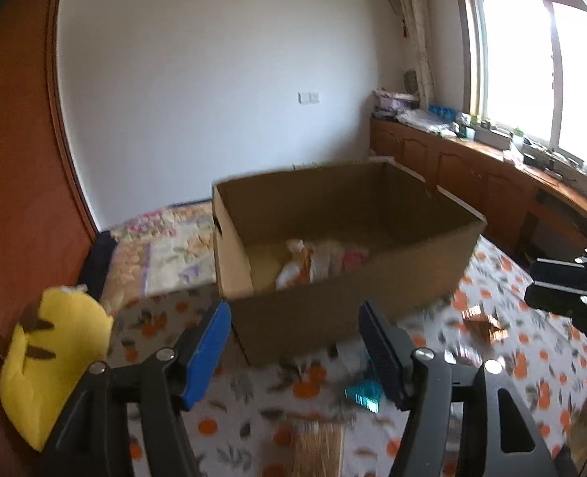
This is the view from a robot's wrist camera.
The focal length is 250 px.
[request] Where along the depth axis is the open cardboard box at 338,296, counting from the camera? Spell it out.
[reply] twenty centimetres
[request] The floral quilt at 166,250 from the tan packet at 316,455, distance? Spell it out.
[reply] eighty-six centimetres
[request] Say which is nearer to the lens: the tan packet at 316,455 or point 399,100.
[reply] the tan packet at 316,455
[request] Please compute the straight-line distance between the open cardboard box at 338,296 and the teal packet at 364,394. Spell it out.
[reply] eleven centimetres
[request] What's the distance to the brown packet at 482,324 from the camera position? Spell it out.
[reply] twenty-four centimetres
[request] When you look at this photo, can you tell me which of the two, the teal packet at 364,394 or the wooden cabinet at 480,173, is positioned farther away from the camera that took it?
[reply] the wooden cabinet
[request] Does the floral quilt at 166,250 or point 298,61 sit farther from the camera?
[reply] point 298,61
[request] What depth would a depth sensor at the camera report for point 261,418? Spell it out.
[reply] nineteen centimetres
